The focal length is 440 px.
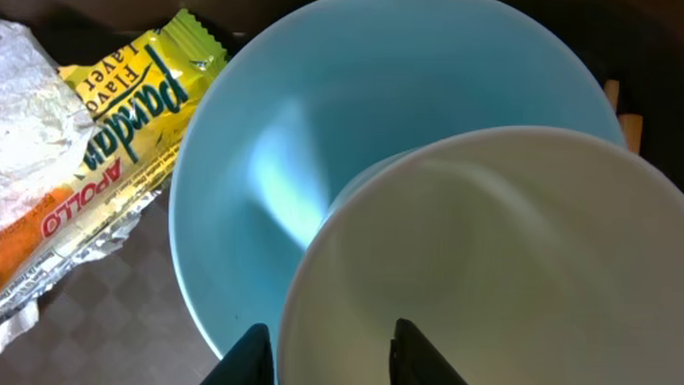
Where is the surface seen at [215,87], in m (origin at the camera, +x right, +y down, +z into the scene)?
(-0.033, -0.027, 0.112)

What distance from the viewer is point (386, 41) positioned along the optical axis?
123mm

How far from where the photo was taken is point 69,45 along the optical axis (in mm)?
149

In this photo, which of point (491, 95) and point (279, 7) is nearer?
point (491, 95)

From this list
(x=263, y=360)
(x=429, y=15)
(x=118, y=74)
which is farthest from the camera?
(x=118, y=74)

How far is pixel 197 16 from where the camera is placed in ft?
0.489

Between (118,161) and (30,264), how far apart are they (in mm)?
41

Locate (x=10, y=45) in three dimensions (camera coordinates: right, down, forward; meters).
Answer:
(-0.102, -0.045, 0.130)

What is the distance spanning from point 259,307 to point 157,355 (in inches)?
2.26

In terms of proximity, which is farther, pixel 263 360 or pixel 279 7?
pixel 279 7

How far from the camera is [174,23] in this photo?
14.2 centimetres

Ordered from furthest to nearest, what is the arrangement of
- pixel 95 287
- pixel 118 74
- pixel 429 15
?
1. pixel 95 287
2. pixel 118 74
3. pixel 429 15

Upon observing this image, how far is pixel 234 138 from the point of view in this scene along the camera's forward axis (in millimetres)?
128

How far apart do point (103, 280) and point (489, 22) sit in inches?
6.15

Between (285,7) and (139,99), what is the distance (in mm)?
58

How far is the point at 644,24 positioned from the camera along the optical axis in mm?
160

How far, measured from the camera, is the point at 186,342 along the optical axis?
0.539 feet

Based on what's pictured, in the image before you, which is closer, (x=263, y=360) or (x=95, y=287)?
(x=263, y=360)

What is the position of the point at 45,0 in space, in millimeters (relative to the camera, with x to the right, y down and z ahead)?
(-103, -66, 146)

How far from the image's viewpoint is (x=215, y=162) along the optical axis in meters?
0.126

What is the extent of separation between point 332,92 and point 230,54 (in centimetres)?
4.3

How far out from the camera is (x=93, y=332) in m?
0.162

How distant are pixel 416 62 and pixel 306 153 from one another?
0.045m
